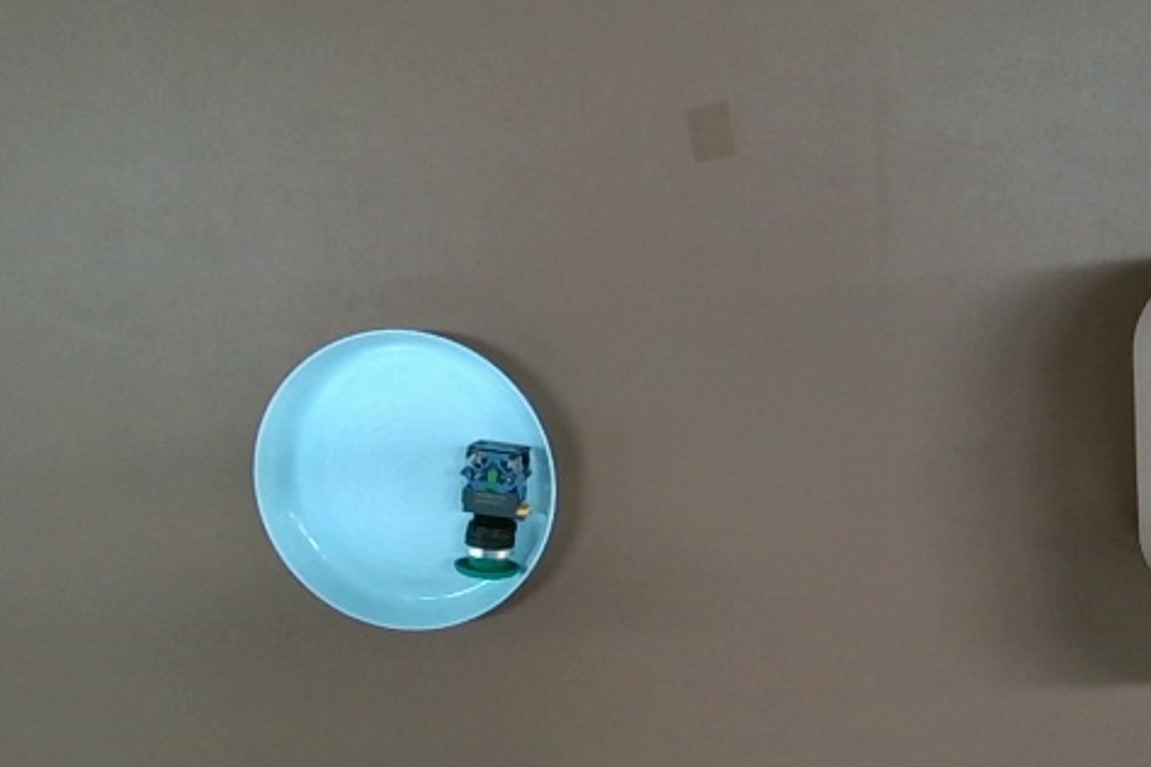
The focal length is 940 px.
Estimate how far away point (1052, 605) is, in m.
0.566
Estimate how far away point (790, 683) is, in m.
0.586
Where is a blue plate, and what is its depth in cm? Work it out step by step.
Pixel: (370, 425)
Edges: (256, 480), (554, 480)
Size in pixels = 554 - 256 = 298 px
Actual size: about 18.4 cm
Distance = focal length * actual size / size in pixels = 940 * 18.4 / 298 = 58.0 cm
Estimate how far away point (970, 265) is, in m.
0.537
